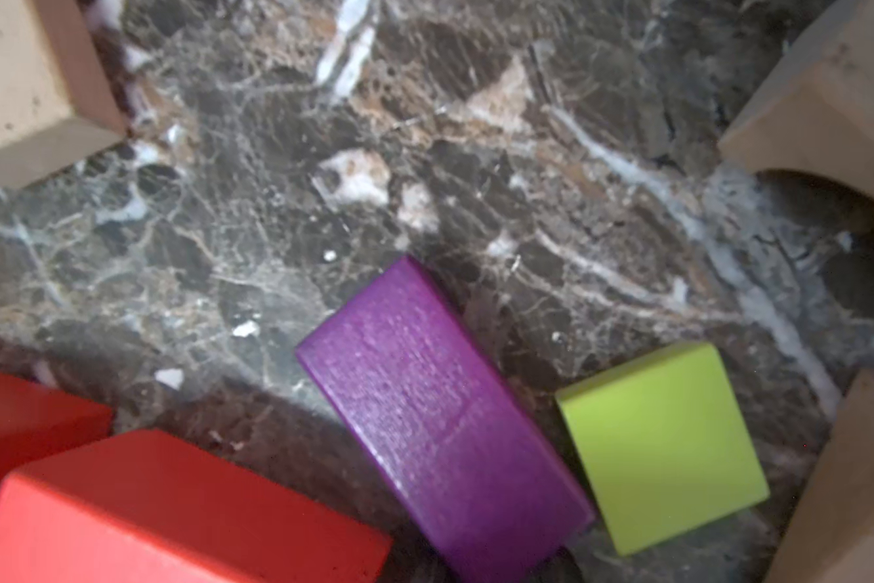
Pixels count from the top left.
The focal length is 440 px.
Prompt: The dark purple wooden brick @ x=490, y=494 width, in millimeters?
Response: 28

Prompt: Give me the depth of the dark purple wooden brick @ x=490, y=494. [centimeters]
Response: 8.4

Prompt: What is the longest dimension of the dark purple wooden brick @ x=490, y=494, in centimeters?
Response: 5.8

